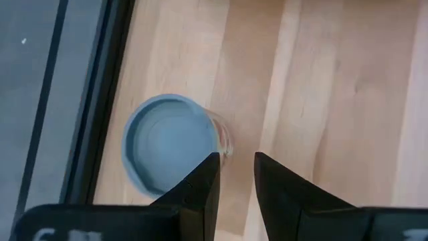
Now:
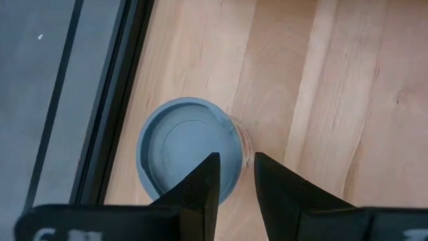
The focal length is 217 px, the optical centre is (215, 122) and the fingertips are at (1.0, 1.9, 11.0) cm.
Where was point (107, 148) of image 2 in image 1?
[94, 145]
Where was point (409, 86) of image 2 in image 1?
[365, 76]
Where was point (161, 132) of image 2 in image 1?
[144, 128]
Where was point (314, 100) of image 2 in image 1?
[284, 92]
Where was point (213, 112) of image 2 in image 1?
[192, 107]
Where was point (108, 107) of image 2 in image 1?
[93, 106]
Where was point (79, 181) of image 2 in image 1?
[68, 179]
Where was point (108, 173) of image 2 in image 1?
[97, 170]
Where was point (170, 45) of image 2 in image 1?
[151, 46]
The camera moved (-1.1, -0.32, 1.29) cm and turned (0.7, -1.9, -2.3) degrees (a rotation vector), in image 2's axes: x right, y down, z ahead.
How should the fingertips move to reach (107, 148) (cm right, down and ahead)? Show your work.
Same point in image 1: (94, 145)
Lens distortion: small
Corrected for the turn = (94, 145) rotated by (-0.7, 1.9, 2.3) degrees = (102, 143)
Shift in x = 102 − 107 = -5 px, too small to triangulate
Depth by eye ≈ 19.6 cm
Right of the camera ≈ -9.9 cm
Down from the camera ≈ 2.3 cm
Offset = (right, down, depth) − fingertips = (-9.9, 2.3, 19.6) − (1.0, 1.9, 11.0) = (-10.9, 0.4, 8.6) cm
Between the fingers? no
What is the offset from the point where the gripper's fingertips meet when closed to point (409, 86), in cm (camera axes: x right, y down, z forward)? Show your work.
Same point in image 1: (365, 76)
Lens distortion: small
Corrected for the turn = (365, 76) rotated by (-0.7, 1.9, 2.3) degrees = (377, 84)
Shift in x = 377 − 409 = -32 px
Pixels from centre = 377 − 215 = 162 px
Depth = (focal length × move right − pixels from centre × move ahead) ÷ shift = (217 × (-1.1) − 162 × 1.29) ÷ (-32) = (-238.7 − 208.98) ÷ (-32) = -447.68 ÷ (-32) = 14.0 cm
Right of the camera ≈ 12.7 cm
Down from the camera ≈ -2.4 cm
Offset = (right, down, depth) − fingertips = (12.7, -2.4, 14.0) − (1.0, 1.9, 11.0) = (11.7, -4.3, 3.0) cm
Between the fingers? no
